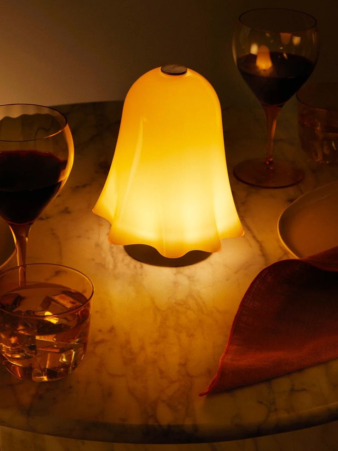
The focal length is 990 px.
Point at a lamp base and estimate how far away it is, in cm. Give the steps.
Location: (160, 259)
Edges: (124, 249), (206, 258)
Span in pixels = sqrt((206 - 124)**2 + (258 - 249)**2) = 82 px
True span ~ 9.2 cm
Depth = focal length * true span / span in pixels = 990 * 9.2 / 82 = 111.1 cm
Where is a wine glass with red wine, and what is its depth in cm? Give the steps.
Location: (273, 78)
Edges: (267, 187), (278, 8)
Span in pixels = sqrt((278 - 267)**2 + (187 - 8)**2) = 179 px
True span ~ 22.3 cm
Depth = focal length * true span / span in pixels = 990 * 22.3 / 179 = 123.3 cm
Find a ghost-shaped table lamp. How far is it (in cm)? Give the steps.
Location: (170, 168)
Edges: (170, 66), (170, 256)
Span in pixels = 256 - 66 = 190 px
True span ~ 20.8 cm
Depth = focal length * true span / span in pixels = 990 * 20.8 / 190 = 108.4 cm
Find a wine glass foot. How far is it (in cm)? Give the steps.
Location: (268, 174)
Edges: (233, 171), (303, 176)
Span in pixels = sqrt((303 - 233)**2 + (176 - 171)**2) = 70 px
True span ~ 9.1 cm
Depth = focal length * true span / span in pixels = 990 * 9.1 / 70 = 128.7 cm
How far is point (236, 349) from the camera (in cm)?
95.4
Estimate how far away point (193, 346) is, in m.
0.976
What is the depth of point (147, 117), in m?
1.055
